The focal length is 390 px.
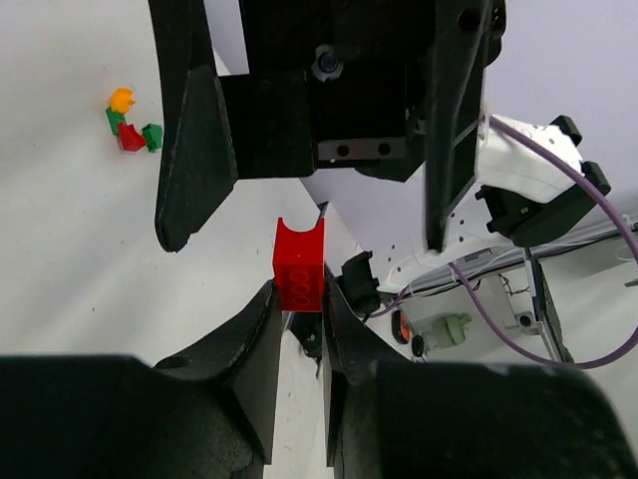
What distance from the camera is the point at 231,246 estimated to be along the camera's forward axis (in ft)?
1.804

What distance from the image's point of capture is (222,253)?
530mm

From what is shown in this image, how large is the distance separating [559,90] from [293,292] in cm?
72.4

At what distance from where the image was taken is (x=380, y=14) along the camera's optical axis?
0.154 m

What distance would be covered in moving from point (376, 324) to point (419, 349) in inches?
9.56

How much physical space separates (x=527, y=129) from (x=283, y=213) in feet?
1.442

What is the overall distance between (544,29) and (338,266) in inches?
21.27

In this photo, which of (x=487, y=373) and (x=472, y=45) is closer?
(x=487, y=373)

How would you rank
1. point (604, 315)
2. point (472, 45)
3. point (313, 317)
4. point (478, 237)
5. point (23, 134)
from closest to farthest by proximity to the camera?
point (313, 317) < point (472, 45) < point (23, 134) < point (478, 237) < point (604, 315)

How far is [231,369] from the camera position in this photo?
71 mm

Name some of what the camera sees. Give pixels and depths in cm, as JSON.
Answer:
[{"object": "red lego brick", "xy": [299, 264], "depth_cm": 12.1}]

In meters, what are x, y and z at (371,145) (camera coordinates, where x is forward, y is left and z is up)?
(0.183, -0.025, 0.045)

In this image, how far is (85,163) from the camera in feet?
1.293

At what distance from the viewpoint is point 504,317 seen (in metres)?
0.907

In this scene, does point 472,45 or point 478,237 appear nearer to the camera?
point 472,45

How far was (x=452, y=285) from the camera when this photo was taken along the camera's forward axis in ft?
2.964

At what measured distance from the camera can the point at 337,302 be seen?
117 millimetres

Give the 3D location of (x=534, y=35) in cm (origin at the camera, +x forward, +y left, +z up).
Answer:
(61.3, -34.5, 32.8)
